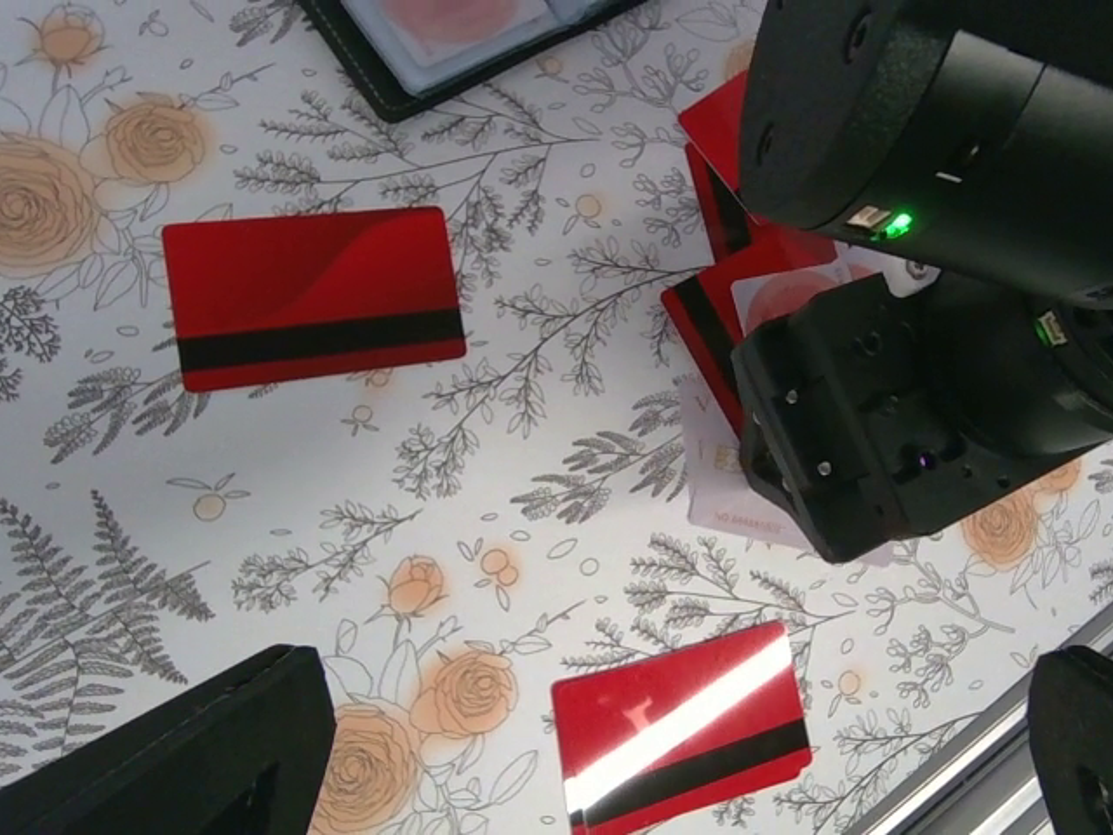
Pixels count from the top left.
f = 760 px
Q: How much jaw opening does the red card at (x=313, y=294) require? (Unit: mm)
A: 53 millimeters
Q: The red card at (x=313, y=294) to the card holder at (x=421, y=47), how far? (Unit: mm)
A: 92 millimeters
